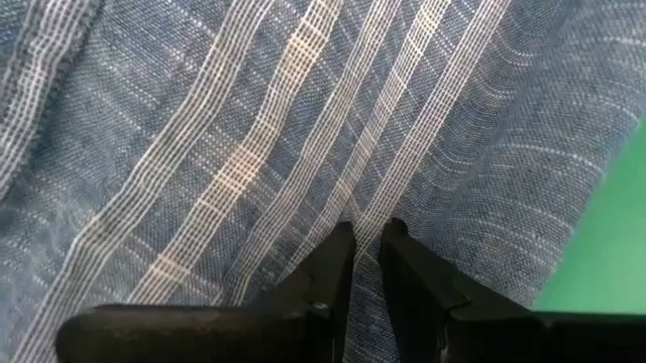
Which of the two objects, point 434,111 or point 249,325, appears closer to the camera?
point 249,325

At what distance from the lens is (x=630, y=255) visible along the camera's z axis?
104 millimetres

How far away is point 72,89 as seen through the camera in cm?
8.4

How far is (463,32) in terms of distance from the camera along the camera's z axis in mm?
99

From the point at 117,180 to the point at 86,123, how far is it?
0.017 m

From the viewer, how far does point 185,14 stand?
0.081 meters

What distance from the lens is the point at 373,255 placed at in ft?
0.347

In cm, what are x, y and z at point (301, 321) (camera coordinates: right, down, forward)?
(-0.3, 1.5, 3.5)

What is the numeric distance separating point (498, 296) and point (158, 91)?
9.2cm

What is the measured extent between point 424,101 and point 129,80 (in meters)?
0.084

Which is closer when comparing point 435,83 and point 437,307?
point 437,307

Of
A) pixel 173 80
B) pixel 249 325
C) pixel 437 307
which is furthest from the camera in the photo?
pixel 173 80

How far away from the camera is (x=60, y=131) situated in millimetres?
87

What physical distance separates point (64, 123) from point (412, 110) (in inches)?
3.91

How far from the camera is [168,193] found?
91mm

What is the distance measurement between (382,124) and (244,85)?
0.143 ft

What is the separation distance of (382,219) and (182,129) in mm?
66

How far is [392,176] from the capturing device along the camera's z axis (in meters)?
0.106

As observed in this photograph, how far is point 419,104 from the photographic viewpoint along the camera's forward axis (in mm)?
103

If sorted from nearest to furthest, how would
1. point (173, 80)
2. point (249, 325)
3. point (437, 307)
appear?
point (249, 325) < point (437, 307) < point (173, 80)

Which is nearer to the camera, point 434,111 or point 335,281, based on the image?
point 335,281

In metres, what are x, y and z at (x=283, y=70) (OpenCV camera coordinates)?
(-0.012, -0.032, 0.091)

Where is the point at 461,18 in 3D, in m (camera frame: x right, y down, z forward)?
(0.041, -0.051, 0.098)
